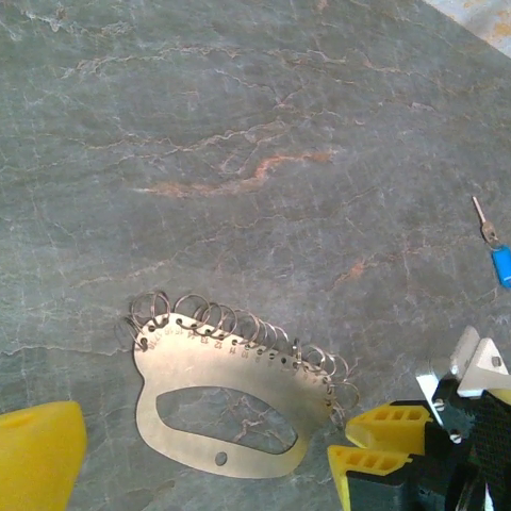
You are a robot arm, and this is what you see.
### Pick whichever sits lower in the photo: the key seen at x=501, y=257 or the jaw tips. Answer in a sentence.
The jaw tips are lower in the photo.

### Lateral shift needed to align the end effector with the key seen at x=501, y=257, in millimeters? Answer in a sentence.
Lining my fingers up with the key seen at x=501, y=257 takes a sideways move of 242 millimeters right.

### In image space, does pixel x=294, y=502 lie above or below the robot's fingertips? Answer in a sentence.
In the image, pixel x=294, y=502 is below the robot's fingertips.

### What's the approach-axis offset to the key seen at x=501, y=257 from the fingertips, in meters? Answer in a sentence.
Counting only the direction the gripper points, the key seen at x=501, y=257 is ahead of the jaw tips by 0.341 meters.

